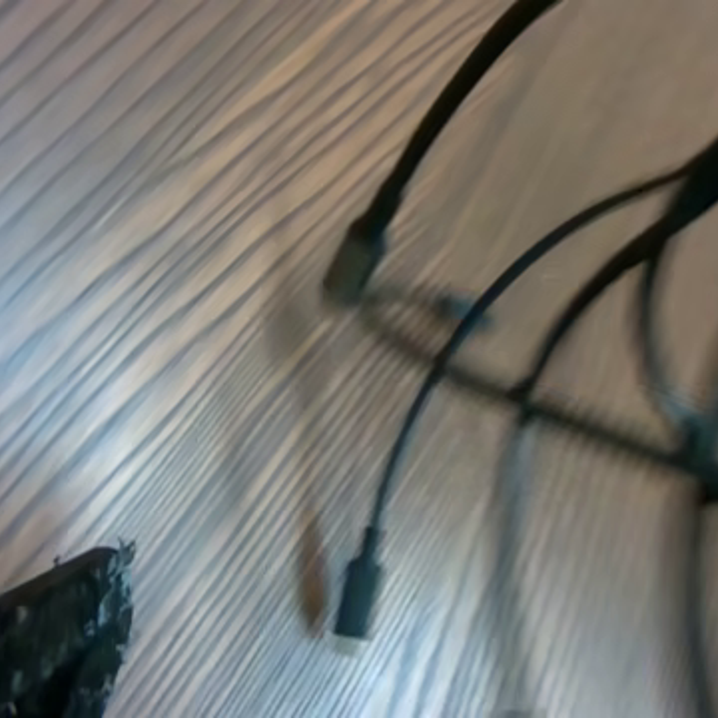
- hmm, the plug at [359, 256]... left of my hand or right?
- Left
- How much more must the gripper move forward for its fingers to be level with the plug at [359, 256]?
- 6.5 in
